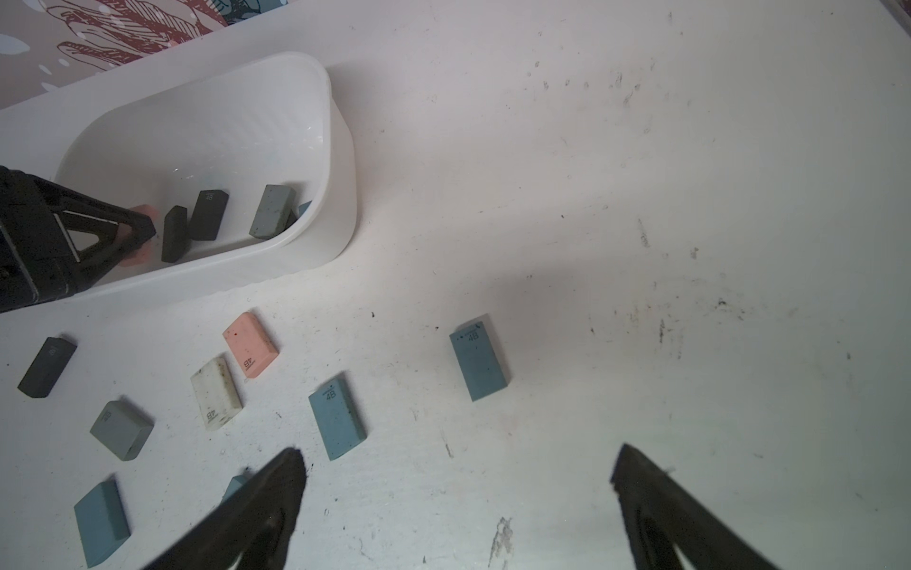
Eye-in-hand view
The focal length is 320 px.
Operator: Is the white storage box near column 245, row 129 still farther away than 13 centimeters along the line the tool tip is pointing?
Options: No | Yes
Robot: Yes
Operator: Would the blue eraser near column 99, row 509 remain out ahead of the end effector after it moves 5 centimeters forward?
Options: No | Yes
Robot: Yes
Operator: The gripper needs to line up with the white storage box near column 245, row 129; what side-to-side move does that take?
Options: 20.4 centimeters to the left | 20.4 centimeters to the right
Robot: 20.4 centimeters to the left
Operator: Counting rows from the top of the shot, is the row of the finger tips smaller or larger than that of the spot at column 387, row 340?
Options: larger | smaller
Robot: larger
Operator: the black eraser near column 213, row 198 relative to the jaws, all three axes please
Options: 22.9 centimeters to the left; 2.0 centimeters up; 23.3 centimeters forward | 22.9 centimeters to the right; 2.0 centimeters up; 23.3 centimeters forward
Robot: 22.9 centimeters to the left; 2.0 centimeters up; 23.3 centimeters forward
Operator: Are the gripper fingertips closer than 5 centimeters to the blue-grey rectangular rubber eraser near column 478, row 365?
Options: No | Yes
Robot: No
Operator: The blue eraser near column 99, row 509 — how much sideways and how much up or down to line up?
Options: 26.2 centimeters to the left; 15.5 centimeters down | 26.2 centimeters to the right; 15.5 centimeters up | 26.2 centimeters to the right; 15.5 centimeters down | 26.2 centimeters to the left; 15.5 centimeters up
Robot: 26.2 centimeters to the left; 15.5 centimeters down
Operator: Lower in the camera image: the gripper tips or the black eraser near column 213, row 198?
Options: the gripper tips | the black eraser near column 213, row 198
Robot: the gripper tips
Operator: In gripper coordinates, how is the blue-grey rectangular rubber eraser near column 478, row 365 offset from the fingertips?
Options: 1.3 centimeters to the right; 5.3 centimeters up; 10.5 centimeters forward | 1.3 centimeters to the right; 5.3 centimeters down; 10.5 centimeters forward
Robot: 1.3 centimeters to the right; 5.3 centimeters down; 10.5 centimeters forward
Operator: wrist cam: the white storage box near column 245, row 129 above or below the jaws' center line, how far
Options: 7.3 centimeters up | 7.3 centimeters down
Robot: 7.3 centimeters up
